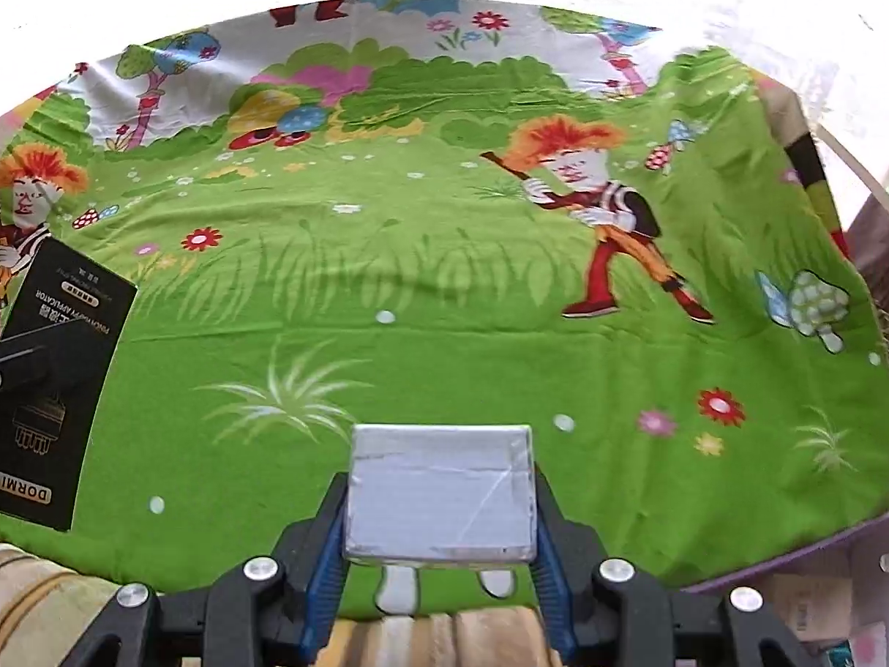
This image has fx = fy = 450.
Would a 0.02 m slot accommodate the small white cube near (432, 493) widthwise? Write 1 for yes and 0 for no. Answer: 0
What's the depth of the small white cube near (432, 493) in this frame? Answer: That's 9.9 cm.
